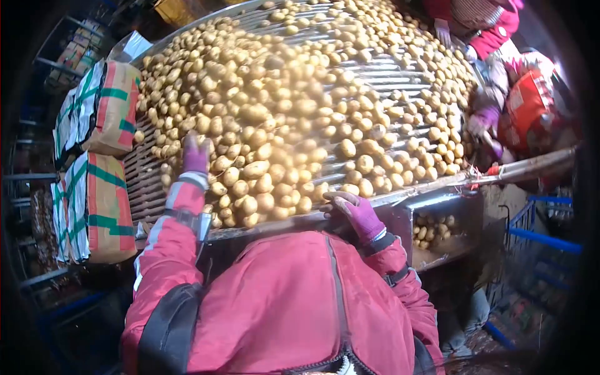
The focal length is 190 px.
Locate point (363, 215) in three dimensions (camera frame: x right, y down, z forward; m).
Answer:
(0.138, 0.051, 0.369)

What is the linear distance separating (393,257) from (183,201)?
45.3 cm

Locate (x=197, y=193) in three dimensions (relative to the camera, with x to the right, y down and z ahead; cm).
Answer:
(-22.5, 0.7, 40.4)

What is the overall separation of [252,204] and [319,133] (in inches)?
11.12

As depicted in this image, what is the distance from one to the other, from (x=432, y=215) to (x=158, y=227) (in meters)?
0.94

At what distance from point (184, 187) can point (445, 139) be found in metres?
0.82

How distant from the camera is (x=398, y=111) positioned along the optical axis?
21.11 inches

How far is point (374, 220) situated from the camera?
0.36m

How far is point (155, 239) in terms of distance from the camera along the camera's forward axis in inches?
11.56

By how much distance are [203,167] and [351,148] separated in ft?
1.38

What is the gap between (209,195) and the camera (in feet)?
2.02

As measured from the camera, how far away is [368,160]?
537 millimetres

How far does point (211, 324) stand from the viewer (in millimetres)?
139

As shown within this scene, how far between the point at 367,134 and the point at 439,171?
29.5 cm

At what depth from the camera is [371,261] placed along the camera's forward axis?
0.34m

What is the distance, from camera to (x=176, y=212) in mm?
359

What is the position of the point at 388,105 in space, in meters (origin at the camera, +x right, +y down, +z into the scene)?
(0.308, -0.278, 0.536)

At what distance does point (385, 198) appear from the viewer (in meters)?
0.53
